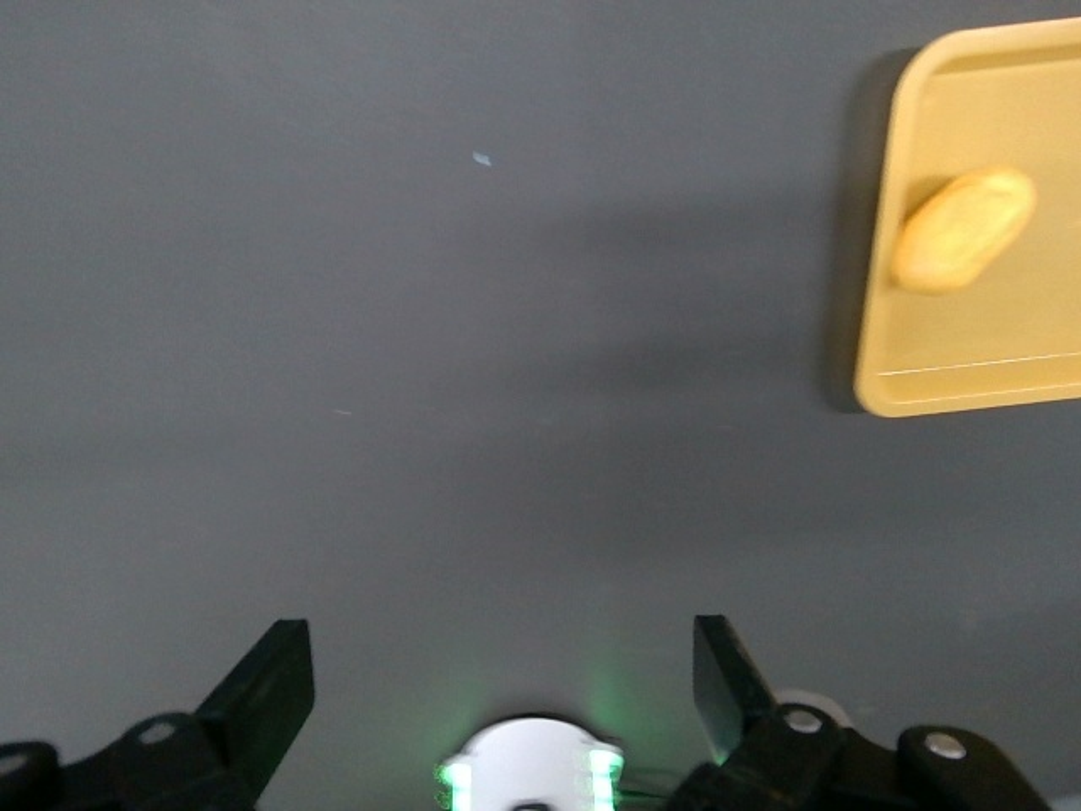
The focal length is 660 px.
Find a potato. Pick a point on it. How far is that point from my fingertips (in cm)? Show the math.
Where the fingertips would meet: at (504, 660), depth: about 16.4 cm
Potato: at (963, 228), depth: about 40.8 cm
Ahead = object depth - fingertip depth = 40.8 - 16.4 = 24.4 cm
Right of the fingertips: about 27.3 cm
Down from the fingertips: about -17.8 cm
Straight-line distance = sqrt(ahead^2 + right^2 + down^2) = sqrt(24.4^2 + 27.3^2 + (-17.8)^2) = 40.7 cm
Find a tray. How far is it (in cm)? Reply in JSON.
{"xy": [870, 364], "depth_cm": 48.4}
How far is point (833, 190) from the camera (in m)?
0.449
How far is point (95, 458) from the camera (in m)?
0.516
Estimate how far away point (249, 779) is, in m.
0.122
